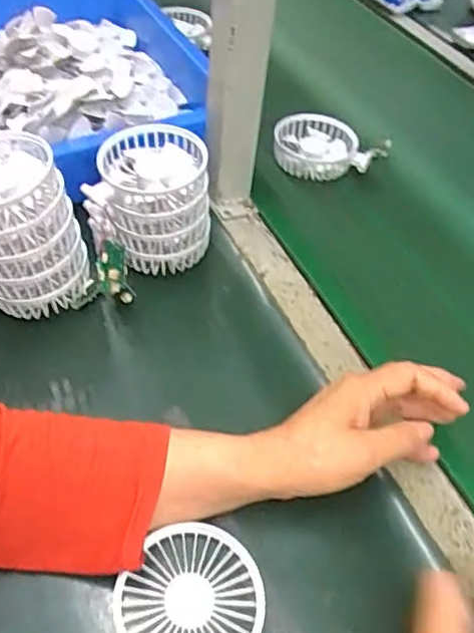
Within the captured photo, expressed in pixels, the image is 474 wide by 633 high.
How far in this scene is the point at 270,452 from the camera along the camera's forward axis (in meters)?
0.38

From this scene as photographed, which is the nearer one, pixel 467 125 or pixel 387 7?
pixel 467 125

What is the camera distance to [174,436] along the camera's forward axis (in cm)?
38.6

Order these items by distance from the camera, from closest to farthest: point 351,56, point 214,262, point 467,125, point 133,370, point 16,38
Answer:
point 133,370
point 214,262
point 16,38
point 467,125
point 351,56

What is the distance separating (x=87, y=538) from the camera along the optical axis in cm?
34.9

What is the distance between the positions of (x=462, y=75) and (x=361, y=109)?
0.529ft

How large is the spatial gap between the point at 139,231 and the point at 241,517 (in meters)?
0.25

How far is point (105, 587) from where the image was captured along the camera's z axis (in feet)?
1.21

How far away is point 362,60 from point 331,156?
1.096ft

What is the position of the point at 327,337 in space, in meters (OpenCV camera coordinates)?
(0.077, 0.018, 0.511)

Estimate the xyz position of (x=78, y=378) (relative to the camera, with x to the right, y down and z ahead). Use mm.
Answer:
(-130, 51, 476)

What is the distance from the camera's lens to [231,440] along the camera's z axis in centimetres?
38.9

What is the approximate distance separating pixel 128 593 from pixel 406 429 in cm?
20.4

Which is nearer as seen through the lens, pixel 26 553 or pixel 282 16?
pixel 26 553

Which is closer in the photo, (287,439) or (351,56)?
(287,439)

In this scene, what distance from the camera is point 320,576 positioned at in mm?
389

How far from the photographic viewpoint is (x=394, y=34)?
3.059ft

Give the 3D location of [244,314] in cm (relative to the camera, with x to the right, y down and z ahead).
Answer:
(0.6, -0.2, 52.4)

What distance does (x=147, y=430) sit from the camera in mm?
385

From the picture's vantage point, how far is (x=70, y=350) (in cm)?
48.9

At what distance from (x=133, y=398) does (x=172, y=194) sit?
174 mm

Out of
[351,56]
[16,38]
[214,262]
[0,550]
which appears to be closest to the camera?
[0,550]

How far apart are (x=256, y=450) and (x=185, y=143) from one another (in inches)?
11.25
